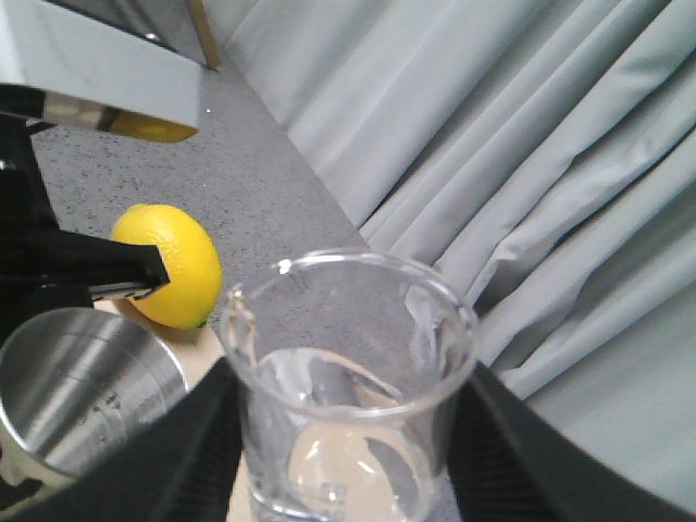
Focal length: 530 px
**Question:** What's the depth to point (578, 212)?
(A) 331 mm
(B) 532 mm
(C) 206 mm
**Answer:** (B)

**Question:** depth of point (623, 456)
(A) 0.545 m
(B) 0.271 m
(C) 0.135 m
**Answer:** (A)

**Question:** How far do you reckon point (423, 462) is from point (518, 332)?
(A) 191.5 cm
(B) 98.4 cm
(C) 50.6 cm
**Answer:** (C)

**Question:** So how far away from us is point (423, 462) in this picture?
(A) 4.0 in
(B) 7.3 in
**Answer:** (A)

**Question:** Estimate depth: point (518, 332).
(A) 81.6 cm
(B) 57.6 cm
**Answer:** (B)

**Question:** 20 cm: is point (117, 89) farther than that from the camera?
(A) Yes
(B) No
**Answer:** (B)

